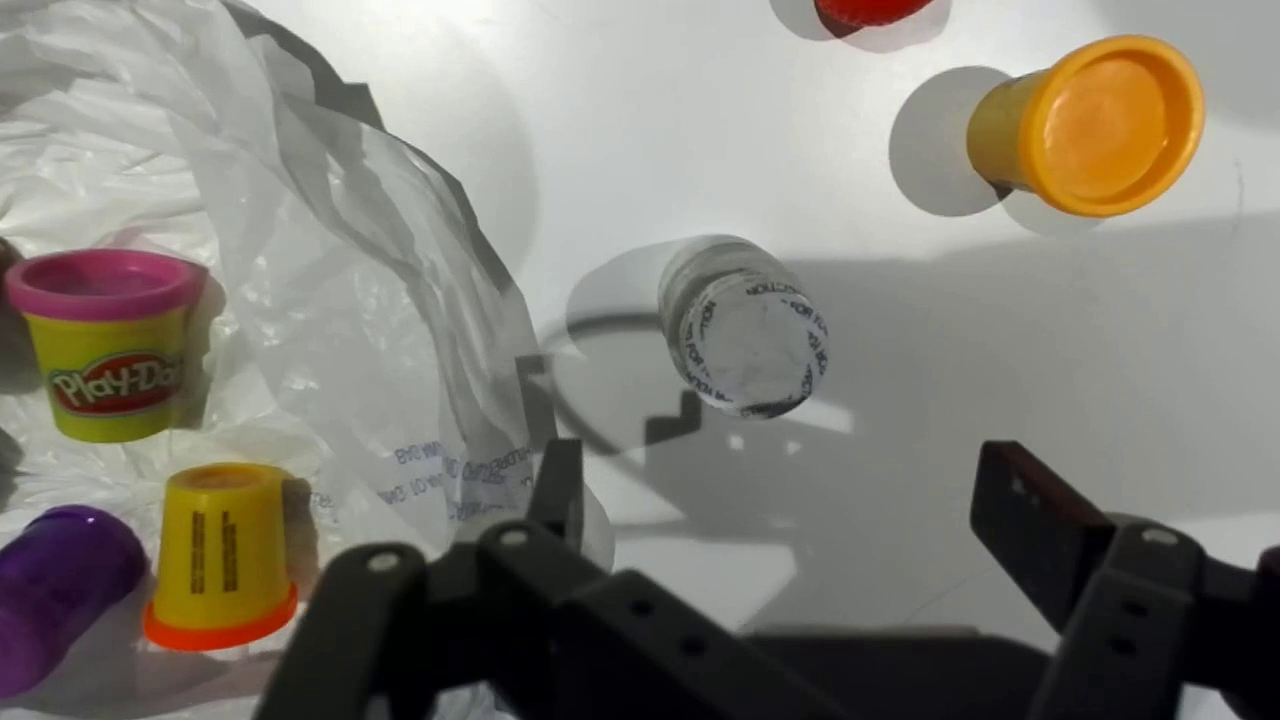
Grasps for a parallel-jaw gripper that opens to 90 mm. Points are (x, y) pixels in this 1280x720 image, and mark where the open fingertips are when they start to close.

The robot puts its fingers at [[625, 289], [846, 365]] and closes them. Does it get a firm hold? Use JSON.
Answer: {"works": true}

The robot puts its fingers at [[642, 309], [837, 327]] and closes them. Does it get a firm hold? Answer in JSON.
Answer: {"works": true}

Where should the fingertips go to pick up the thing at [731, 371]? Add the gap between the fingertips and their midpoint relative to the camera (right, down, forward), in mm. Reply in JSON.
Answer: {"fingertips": [[653, 378], [829, 272]], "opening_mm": 59, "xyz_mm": [28, -11, 214]}

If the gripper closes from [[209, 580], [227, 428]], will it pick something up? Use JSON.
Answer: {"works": false, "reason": "finger_hits_object"}

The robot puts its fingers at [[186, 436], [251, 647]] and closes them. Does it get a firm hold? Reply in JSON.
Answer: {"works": true}

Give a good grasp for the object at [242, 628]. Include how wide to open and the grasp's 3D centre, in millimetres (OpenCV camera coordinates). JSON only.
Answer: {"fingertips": [[144, 463], [306, 638]], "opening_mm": 87, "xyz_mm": [-154, 71, 273]}

